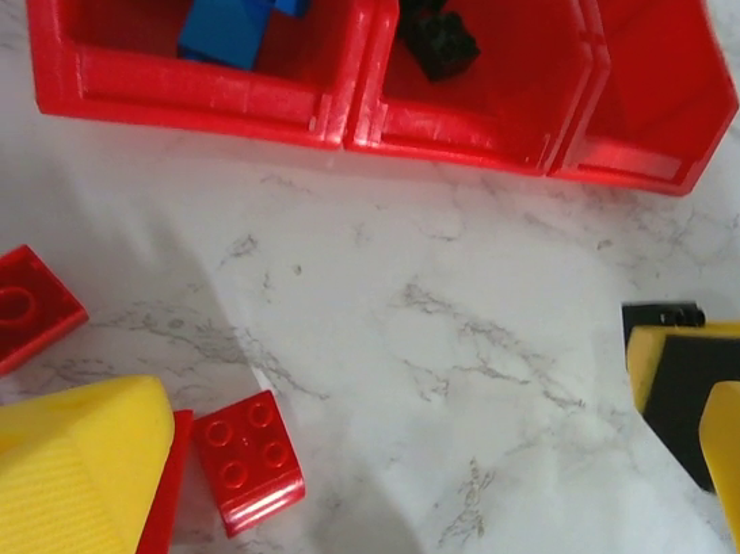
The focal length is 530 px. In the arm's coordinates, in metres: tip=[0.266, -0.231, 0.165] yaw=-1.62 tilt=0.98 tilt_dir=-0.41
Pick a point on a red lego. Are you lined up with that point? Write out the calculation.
Red lego: pixel (250, 461)
Going straight down, the gripper lands at: (274, 426)
Offset right in the picture ≈ -0.007 m
Offset up in the picture ≈ -0.012 m
Picture right, in the arm's axes = (cos(yaw), sin(yaw)) = (cos(-1.62), sin(-1.62)) = (-0.049, -0.999)
Picture up, in the arm's axes = (-sin(yaw), cos(yaw)) = (0.999, -0.049)
Move = offset right * picture right + offset up * picture up = -0.007 * (-0.049, -0.999) + (-0.012) * (0.999, -0.049) = (-0.012, 0.008) m
New position = tip + move = (0.266, -0.231) + (-0.012, 0.008) = (0.254, -0.223) m
Length of the move = sqrt((-0.012)^2 + 0.008^2) = 0.014 m
Lined up (within 0.02 m)? 0.014 < 0.02, so yes
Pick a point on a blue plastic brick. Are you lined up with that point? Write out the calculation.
Blue plastic brick: pixel (225, 23)
Going straight down, the gripper lands at: (274, 426)
Offset right in the picture ≈ -0.045 m
Offset up in the picture ≈ 0.169 m
Picture right, in the arm's axes = (cos(yaw), sin(yaw)) = (cos(-1.62), sin(-1.62)) = (-0.049, -0.999)
Picture up, in the arm's axes = (-sin(yaw), cos(yaw)) = (0.999, -0.049)
Move = offset right * picture right + offset up * picture up = -0.045 * (-0.049, -0.999) + 0.169 * (0.999, -0.049) = (0.171, 0.037) m
New position = tip + move = (0.266, -0.231) + (0.171, 0.037) = (0.437, -0.194) m
Length of the move = sqrt(0.171^2 + 0.037^2) = 0.175 m
Lined up (within 0.02 m)? 0.175 >= 0.02, so no
